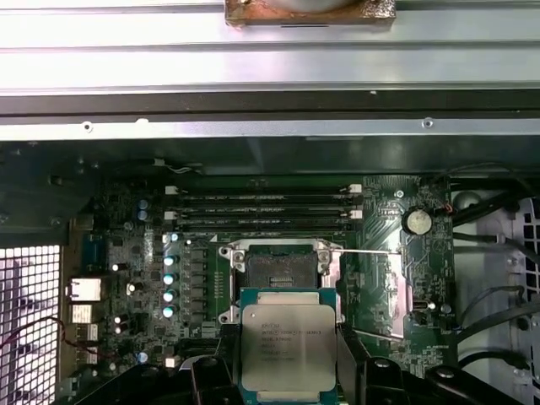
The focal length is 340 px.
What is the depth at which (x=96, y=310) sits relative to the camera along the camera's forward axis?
25.8 cm

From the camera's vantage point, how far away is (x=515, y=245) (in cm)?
28.0

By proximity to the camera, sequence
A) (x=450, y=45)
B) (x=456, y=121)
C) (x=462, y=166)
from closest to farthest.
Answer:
(x=456, y=121), (x=462, y=166), (x=450, y=45)

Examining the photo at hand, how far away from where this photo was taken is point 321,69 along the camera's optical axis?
1.012 ft

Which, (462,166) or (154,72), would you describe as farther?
(154,72)

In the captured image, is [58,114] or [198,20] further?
[198,20]

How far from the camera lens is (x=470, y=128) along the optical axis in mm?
131

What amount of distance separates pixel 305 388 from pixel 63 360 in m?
0.197

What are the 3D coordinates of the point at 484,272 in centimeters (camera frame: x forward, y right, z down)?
(28.8, 18.8, 5.8)

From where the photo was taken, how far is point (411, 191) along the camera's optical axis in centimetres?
27.9

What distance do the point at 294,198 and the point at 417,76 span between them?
16.4 centimetres

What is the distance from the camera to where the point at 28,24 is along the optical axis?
315 millimetres

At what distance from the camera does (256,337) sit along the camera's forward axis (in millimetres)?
152

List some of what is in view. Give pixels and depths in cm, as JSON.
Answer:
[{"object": "green circuit board", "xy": [384, 198], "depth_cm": 28.0}, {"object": "cpu", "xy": [287, 338], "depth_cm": 15.1}]

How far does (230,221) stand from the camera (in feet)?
0.918

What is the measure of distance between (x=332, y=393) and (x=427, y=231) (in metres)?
0.172

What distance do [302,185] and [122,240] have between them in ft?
0.520

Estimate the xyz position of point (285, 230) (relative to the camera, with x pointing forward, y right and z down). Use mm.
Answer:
(278, 14, 20)
